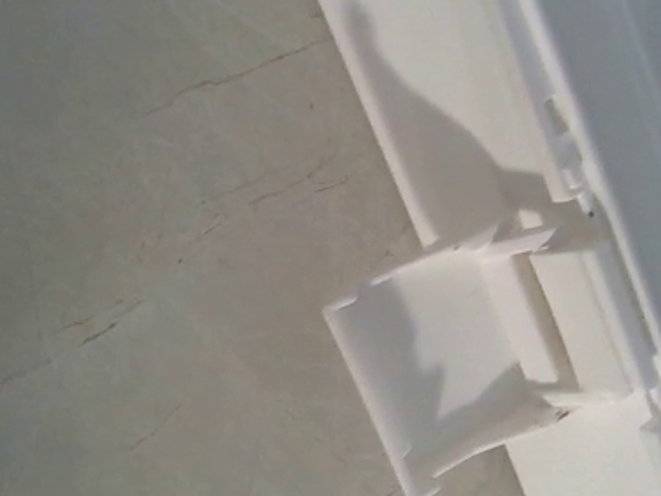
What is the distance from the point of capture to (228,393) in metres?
0.170

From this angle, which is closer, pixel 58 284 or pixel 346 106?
pixel 58 284

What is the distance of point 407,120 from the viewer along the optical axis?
0.177 meters

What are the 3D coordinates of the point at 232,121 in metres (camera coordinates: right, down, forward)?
(-0.025, -0.032, 0.177)

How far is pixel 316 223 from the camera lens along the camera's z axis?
0.605ft

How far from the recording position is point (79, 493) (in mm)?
152

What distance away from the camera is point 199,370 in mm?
167

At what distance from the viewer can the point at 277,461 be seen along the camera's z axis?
6.84 inches

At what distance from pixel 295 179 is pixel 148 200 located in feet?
0.128

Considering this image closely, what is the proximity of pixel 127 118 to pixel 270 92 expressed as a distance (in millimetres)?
38

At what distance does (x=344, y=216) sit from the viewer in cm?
18.8

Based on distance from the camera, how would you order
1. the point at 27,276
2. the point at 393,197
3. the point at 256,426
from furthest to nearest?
1. the point at 393,197
2. the point at 256,426
3. the point at 27,276

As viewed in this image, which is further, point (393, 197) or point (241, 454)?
point (393, 197)

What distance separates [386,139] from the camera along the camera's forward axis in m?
0.191

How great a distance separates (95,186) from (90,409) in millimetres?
52

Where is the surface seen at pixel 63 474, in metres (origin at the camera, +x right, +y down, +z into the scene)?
(-0.060, 0.051, 0.151)

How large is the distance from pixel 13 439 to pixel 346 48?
0.128m

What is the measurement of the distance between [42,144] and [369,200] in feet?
0.278

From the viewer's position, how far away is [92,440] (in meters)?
0.154

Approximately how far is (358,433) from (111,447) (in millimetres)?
65

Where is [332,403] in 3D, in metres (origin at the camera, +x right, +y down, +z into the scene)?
(0.000, 0.042, 0.182)

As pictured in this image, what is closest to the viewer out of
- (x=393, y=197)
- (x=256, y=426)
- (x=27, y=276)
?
(x=27, y=276)

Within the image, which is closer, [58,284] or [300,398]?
[58,284]
